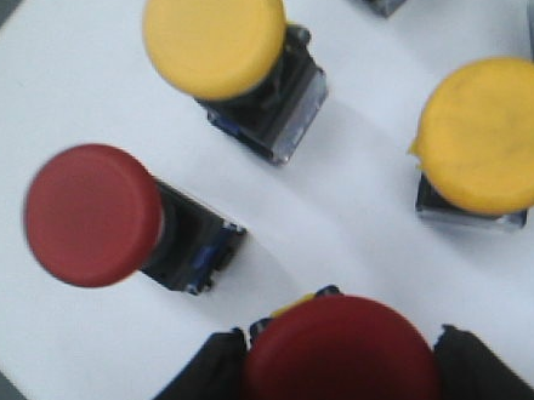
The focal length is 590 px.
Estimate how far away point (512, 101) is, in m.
0.144
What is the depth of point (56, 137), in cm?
24.1
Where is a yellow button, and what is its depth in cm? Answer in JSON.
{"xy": [212, 27], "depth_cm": 15.5}
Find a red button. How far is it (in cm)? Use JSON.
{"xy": [91, 215], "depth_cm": 15.6}
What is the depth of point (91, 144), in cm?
15.8
